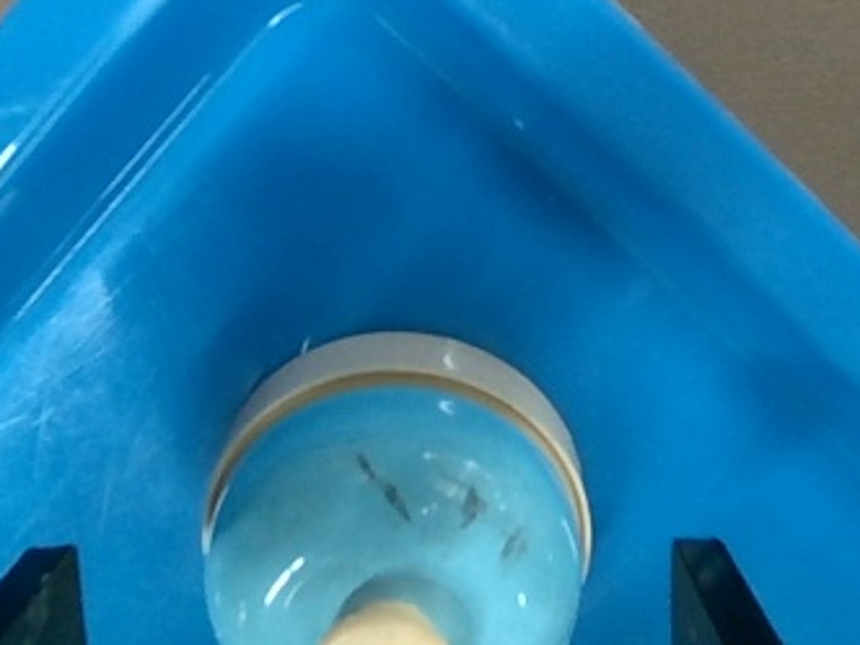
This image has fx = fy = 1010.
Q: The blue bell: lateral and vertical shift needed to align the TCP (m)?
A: 0.005 m right, 0.014 m up
